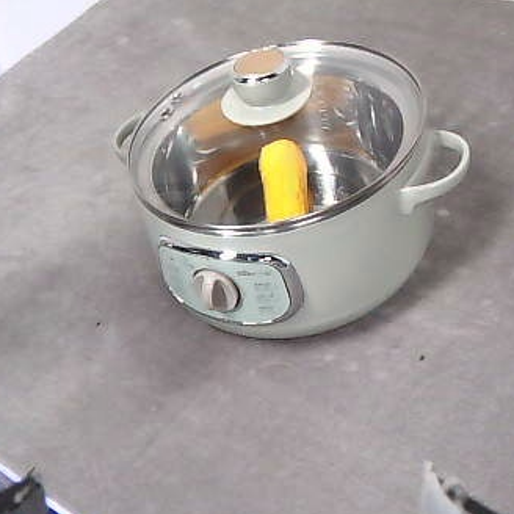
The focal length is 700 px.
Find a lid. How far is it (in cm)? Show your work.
Position in the image: (347, 102)
Edge pixels: (132, 173), (422, 101)
Size in the image = sqrt((422 - 132)^2 + (173 - 101)^2) = 299 px
Real size: about 23.0 cm
Distance from the camera = focal length * real size / size in the image = 700 * 23.0 / 299 = 53.8 cm
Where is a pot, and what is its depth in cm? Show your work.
Position in the image: (256, 275)
Edge pixels: (151, 241), (444, 131)
Size in the image = sqrt((444 - 151)^2 + (241 - 131)^2) = 313 px
Real size: about 23.5 cm
Distance from the camera = focal length * real size / size in the image = 700 * 23.5 / 313 = 52.6 cm
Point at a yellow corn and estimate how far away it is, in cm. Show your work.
Position in the image: (281, 163)
Edge pixels: (263, 183), (306, 176)
Size in the image = sqrt((306 - 263)^2 + (183 - 176)^2) = 44 px
Real size: about 3.7 cm
Distance from the camera = focal length * real size / size in the image = 700 * 3.7 / 44 = 58.9 cm
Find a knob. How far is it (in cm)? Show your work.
Position in the image: (218, 290)
Edge pixels: (207, 270), (227, 311)
Size in the image = sqrt((227 - 207)^2 + (311 - 270)^2) = 46 px
Real size: about 3.6 cm
Distance from the camera = focal length * real size / size in the image = 700 * 3.6 / 46 = 54.8 cm
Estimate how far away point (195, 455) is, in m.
0.548
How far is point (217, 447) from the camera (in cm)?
54.8
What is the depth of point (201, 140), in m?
0.612
